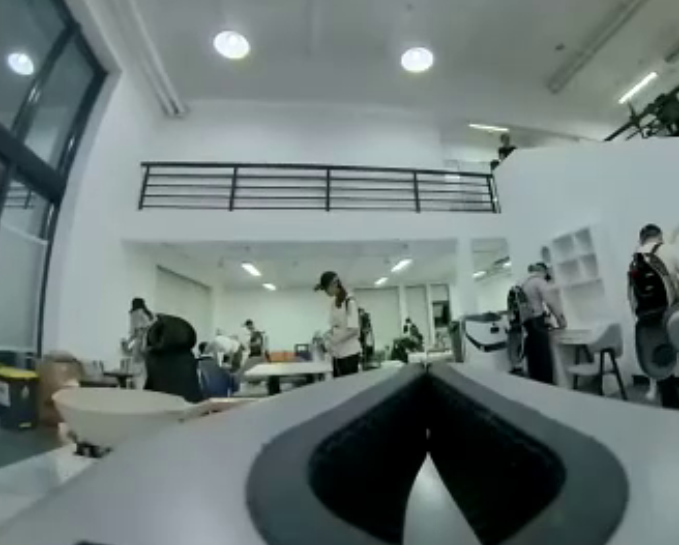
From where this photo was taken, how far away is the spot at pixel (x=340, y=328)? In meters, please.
3.097 meters

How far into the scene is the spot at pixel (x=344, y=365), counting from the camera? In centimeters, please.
310.5 centimeters

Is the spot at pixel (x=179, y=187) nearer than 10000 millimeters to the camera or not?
yep

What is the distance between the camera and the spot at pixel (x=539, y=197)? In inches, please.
152.6 inches

